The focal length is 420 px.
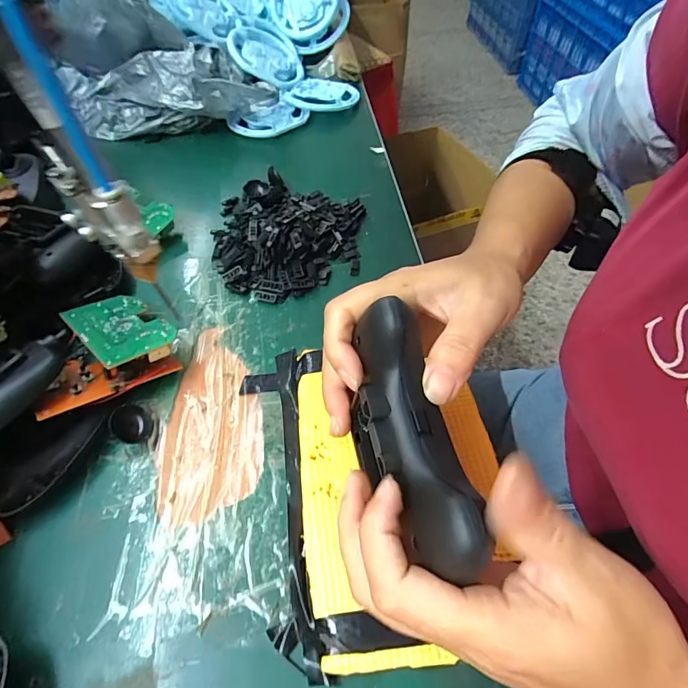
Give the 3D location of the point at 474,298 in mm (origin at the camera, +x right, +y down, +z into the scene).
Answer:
(65, -22, 209)

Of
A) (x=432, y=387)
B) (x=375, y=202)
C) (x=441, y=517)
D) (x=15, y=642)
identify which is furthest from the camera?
(x=375, y=202)

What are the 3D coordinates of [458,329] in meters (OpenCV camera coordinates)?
(0.054, -0.007, 0.199)

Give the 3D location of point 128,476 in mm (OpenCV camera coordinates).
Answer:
(-142, 87, 279)

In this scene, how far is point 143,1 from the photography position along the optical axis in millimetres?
461

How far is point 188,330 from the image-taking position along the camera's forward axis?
0.349 m

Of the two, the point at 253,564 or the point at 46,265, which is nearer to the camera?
the point at 253,564

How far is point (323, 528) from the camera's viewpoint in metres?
0.243

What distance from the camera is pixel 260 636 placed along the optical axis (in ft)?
0.740

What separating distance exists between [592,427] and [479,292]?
0.102 m

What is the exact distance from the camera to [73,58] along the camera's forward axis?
0.524m

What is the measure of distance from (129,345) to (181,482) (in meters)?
0.103

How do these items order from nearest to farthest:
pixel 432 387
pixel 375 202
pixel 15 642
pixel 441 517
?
pixel 441 517
pixel 432 387
pixel 15 642
pixel 375 202

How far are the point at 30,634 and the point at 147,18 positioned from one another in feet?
1.909

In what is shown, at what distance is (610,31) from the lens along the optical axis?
1.718m

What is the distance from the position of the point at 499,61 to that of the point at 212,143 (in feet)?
7.871

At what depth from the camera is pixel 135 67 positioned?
0.518m

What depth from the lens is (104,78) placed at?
0.524 meters

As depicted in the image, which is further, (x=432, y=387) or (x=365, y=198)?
(x=365, y=198)

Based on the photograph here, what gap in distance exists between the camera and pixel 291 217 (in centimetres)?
38.9

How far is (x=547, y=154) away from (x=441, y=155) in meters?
0.921

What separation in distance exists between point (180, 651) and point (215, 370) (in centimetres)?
17.7

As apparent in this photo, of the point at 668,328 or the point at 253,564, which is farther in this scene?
the point at 253,564
